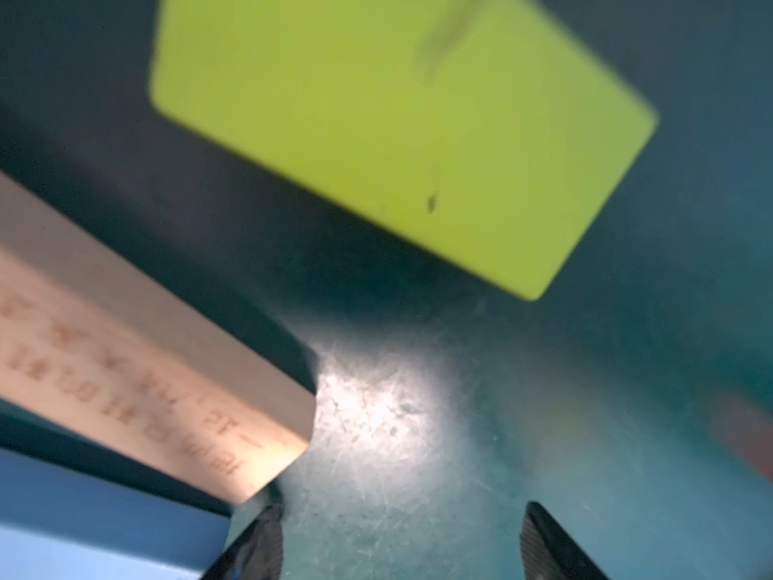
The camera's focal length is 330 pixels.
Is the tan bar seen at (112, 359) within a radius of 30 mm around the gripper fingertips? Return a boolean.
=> false
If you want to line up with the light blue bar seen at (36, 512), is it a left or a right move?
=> left
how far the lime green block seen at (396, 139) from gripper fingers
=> 0.086 m
